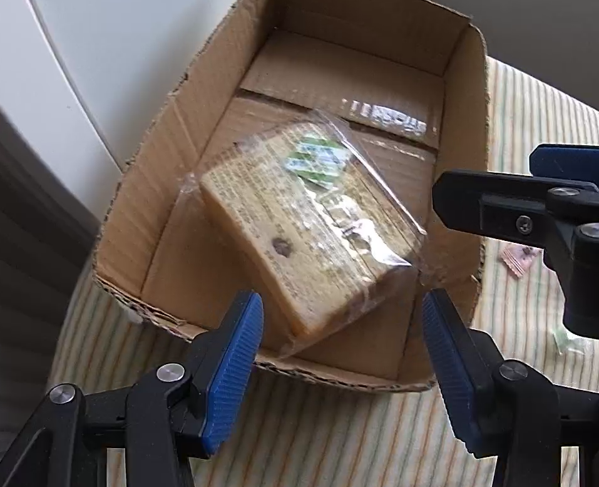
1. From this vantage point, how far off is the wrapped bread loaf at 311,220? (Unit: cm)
19 cm
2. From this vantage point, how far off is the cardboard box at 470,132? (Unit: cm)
21 cm
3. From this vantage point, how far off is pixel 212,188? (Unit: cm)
20 cm
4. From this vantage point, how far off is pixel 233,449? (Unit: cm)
19 cm
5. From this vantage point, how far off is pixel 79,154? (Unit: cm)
18 cm
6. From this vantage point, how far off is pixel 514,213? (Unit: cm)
10 cm
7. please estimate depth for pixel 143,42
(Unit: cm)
20 cm
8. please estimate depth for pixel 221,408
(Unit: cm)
8 cm
